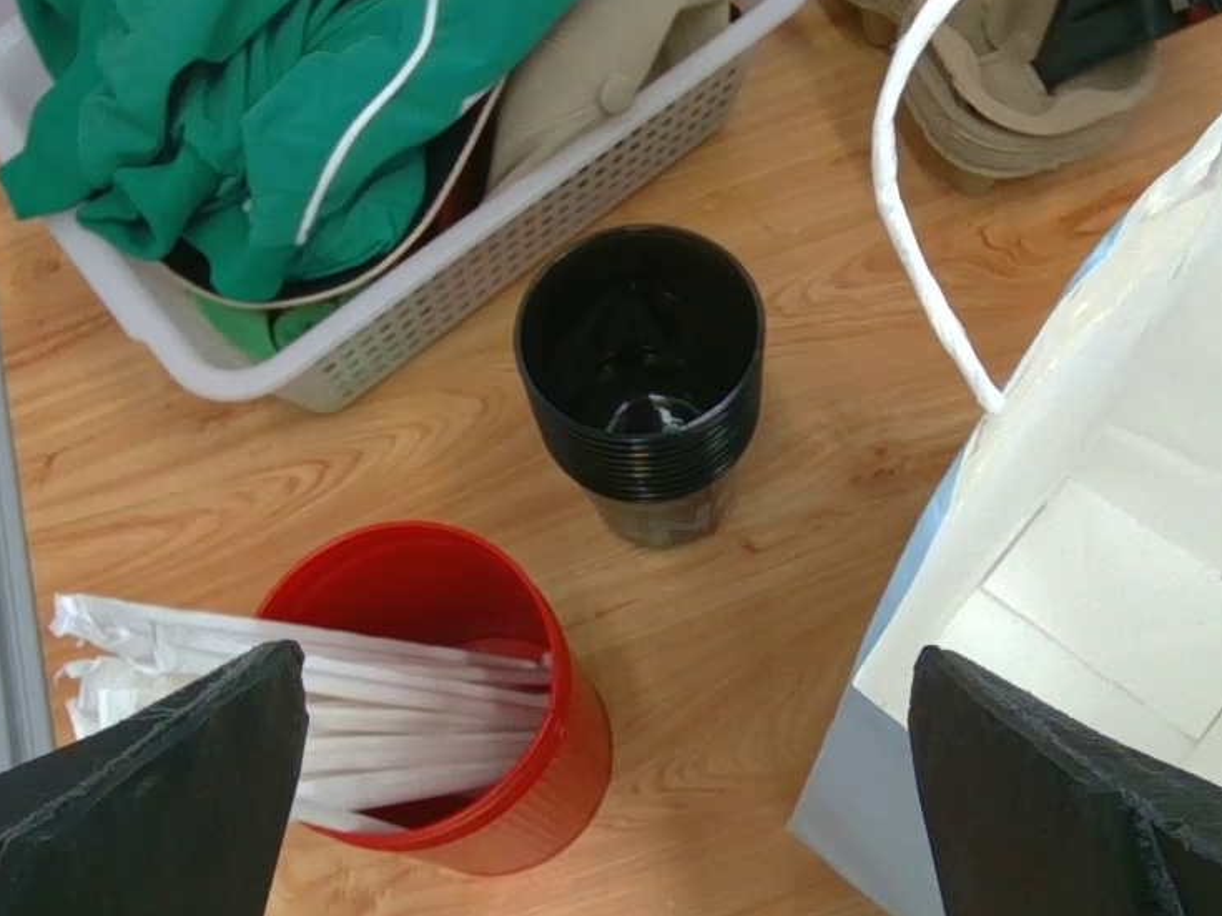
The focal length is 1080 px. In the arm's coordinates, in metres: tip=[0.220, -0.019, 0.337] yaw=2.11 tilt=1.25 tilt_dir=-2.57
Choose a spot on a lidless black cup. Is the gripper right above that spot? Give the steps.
Lidless black cup: pixel (642, 313)
Going straight down, the gripper lands at: (700, 873)
Error right in the image ≈ -0.014 m
Error up in the image ≈ 0.205 m
Image right, in the arm's axes = (cos(yaw), sin(yaw)) = (cos(2.11), sin(2.11)) = (-0.513, 0.858)
Image up, in the arm's axes = (-sin(yaw), cos(yaw)) = (-0.858, -0.513)
Move = error right × image right + error up × image up = -0.014 × (-0.513, 0.858) + 0.205 × (-0.858, -0.513) = (-0.169, -0.117) m
New position = tip + move = (0.220, -0.019) + (-0.169, -0.117) = (0.051, -0.136) m
Length of the move = √((-0.169)² + (-0.117)²) = 0.206 m
Lined up (within 0.02 m)? 0.206 ≥ 0.02, so no
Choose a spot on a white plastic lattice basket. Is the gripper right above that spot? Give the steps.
White plastic lattice basket: pixel (509, 235)
Going straight down, the gripper lands at: (700, 873)
Error right in the image ≈ -0.078 m
Error up in the image ≈ 0.277 m
Image right, in the arm's axes = (cos(yaw), sin(yaw)) = (cos(2.11), sin(2.11)) = (-0.513, 0.858)
Image up, in the arm's axes = (-sin(yaw), cos(yaw)) = (-0.858, -0.513)
Move = error right × image right + error up × image up = -0.078 × (-0.513, 0.858) + 0.277 × (-0.858, -0.513) = (-0.198, -0.209) m
New position = tip + move = (0.220, -0.019) + (-0.198, -0.209) = (0.022, -0.228) m
Length of the move = √((-0.198)² + (-0.209)²) = 0.288 m
Lined up (within 0.02 m)? 0.288 ≥ 0.02, so no
